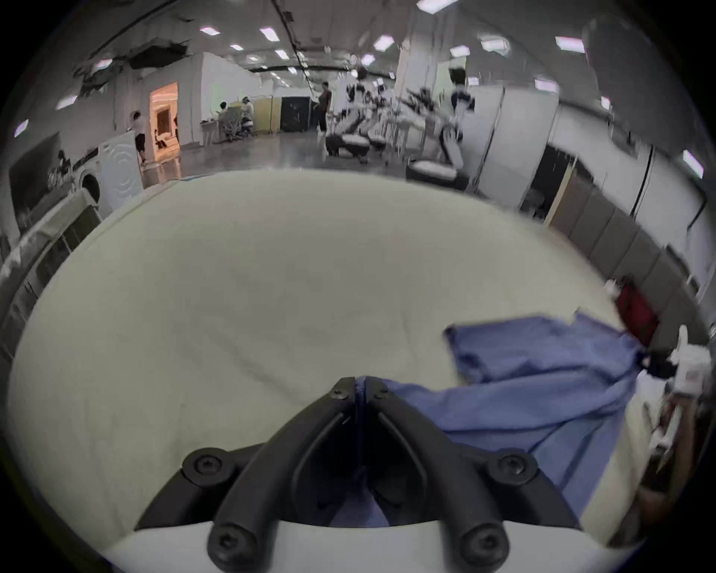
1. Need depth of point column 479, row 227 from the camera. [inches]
19.7 in.
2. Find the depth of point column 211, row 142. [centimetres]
398.9 cm.
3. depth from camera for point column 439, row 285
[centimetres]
29.1 cm.
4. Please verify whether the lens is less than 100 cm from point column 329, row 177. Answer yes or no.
Yes.
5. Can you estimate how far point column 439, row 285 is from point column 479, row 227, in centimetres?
33.8 cm.
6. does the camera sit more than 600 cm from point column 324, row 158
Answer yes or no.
No.
